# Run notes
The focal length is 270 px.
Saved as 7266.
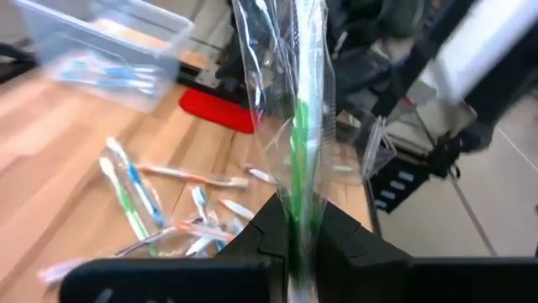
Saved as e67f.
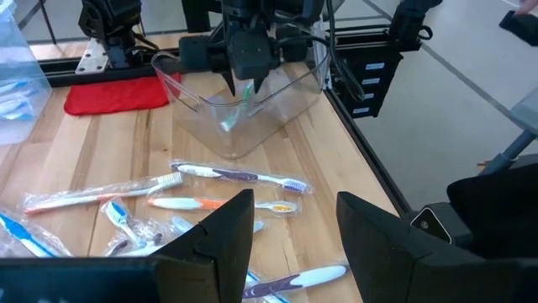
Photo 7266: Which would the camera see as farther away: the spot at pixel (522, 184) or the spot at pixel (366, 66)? The spot at pixel (522, 184).
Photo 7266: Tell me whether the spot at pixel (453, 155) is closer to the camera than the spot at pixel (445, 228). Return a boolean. True
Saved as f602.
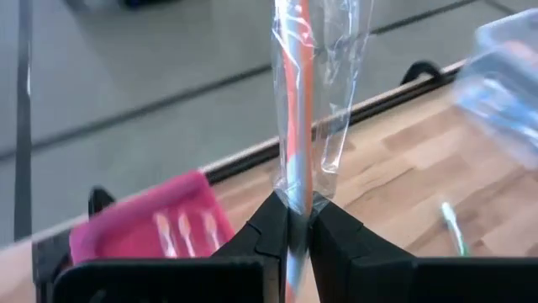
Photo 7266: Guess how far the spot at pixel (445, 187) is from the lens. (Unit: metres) 2.38 m.
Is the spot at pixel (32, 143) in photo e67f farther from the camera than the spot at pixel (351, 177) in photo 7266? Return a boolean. False
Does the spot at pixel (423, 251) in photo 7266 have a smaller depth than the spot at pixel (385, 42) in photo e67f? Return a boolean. False
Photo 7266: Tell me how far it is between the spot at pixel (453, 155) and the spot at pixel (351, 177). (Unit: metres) 0.31 m.
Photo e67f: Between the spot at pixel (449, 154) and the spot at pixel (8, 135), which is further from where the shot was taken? The spot at pixel (449, 154).
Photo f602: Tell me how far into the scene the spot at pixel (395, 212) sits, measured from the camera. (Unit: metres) 0.43 m.
